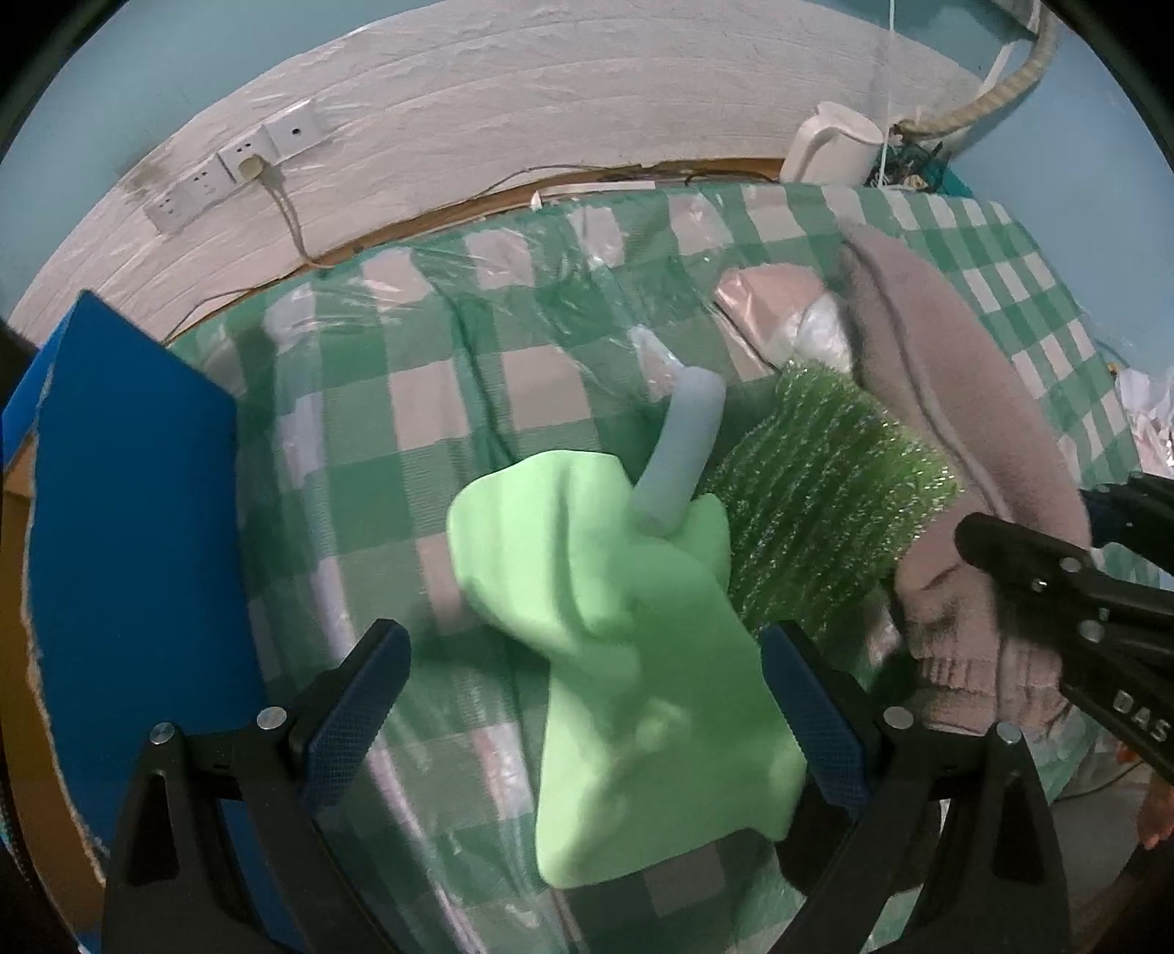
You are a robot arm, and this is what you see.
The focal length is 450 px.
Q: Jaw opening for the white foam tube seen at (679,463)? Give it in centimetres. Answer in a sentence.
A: Side to side, the width of the white foam tube seen at (679,463) is about 2.0 cm.
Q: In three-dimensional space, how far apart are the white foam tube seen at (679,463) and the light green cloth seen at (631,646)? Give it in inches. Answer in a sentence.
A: Measured point to point, the white foam tube seen at (679,463) and the light green cloth seen at (631,646) are 2.6 in apart.
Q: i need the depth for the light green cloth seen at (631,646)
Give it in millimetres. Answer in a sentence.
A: The z-distance from the camera to the light green cloth seen at (631,646) is 140 mm.
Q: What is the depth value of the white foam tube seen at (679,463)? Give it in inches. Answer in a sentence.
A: The camera sees the white foam tube seen at (679,463) at a depth of 6.3 in.
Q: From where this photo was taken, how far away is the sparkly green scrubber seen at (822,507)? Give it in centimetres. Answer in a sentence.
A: The depth of the sparkly green scrubber seen at (822,507) is 14.3 cm.
